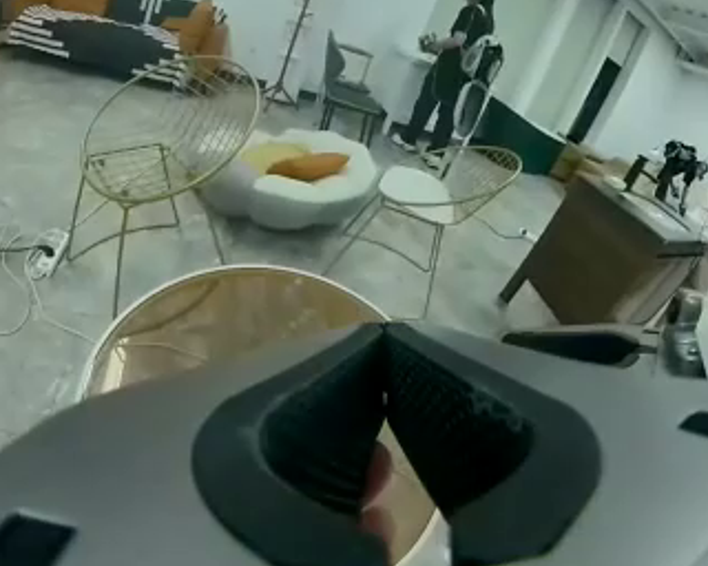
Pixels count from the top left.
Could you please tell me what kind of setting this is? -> It is an indoor room with a grey floor and white walls, furnished like a lounge.
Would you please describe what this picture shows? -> A gripper with dark jaws is held over a round table, with wire-framed chairs, a white cushioned seat holding pillows, a sofa and a standing person beyond it.
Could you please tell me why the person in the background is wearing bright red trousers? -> The trousers are actually dark, not red.
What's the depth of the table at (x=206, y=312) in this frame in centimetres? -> 71
